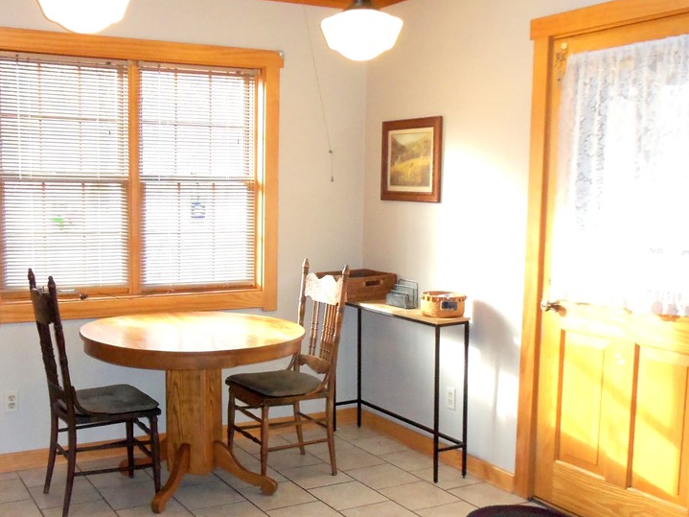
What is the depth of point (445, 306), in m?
4.10
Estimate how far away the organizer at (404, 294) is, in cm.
448.9
